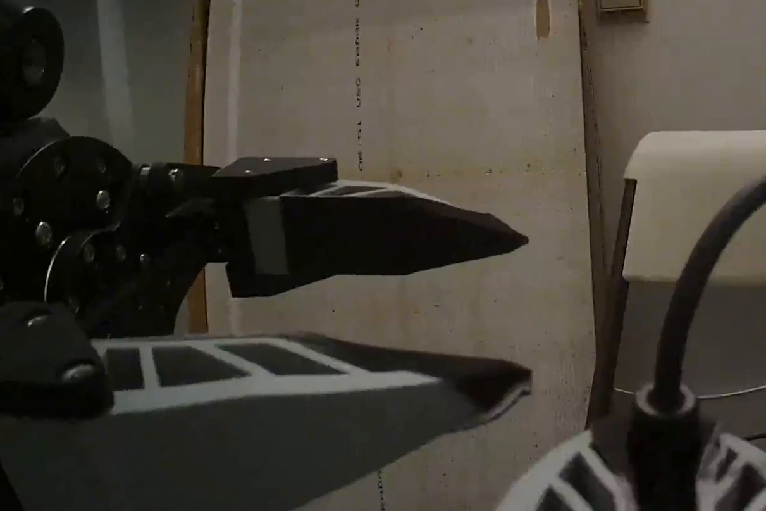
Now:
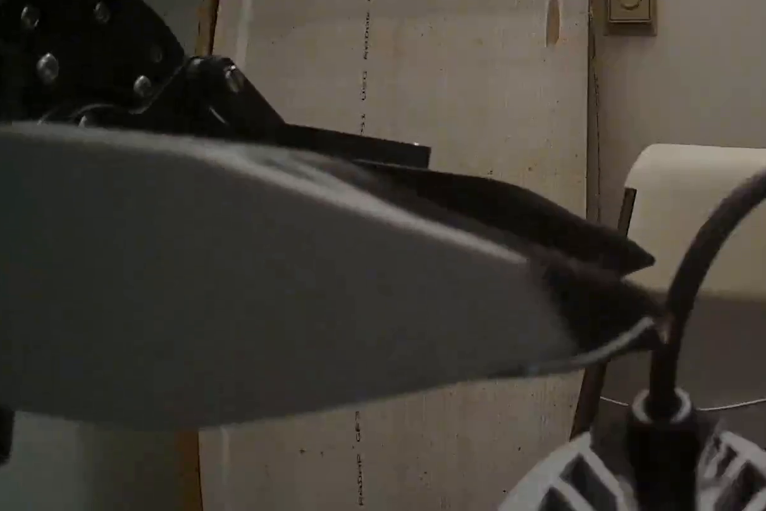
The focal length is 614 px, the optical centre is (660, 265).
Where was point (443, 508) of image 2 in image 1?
[462, 510]
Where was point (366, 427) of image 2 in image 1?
hidden
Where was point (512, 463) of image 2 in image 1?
[529, 460]
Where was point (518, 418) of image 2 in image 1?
[533, 415]
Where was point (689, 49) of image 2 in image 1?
[683, 33]
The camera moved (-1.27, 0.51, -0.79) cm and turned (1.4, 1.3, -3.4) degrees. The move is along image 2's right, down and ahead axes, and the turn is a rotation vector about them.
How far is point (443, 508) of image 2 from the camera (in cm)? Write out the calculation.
In image 1: (462, 510)
Lens distortion: too large to triangulate
Estimated depth ≈ 88.2 cm
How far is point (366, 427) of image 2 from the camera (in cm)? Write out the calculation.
In image 1: hidden, so can't triangulate
Estimated depth ≈ 88.0 cm
